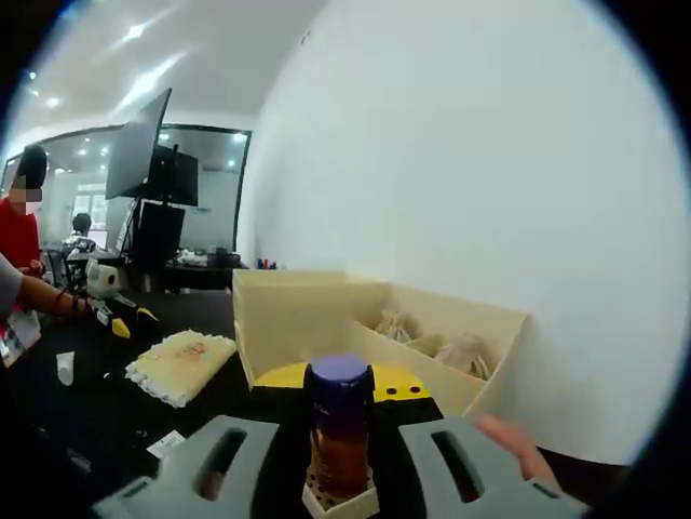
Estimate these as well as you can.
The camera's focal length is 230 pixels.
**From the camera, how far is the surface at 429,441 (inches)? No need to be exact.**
2 inches

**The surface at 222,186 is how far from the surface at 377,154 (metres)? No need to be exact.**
2.51 metres

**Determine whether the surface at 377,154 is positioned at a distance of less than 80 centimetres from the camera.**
Yes

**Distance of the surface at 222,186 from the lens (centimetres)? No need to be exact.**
231 centimetres

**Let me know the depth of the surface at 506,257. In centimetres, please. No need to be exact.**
19 centimetres

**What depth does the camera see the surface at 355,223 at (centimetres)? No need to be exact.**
43 centimetres

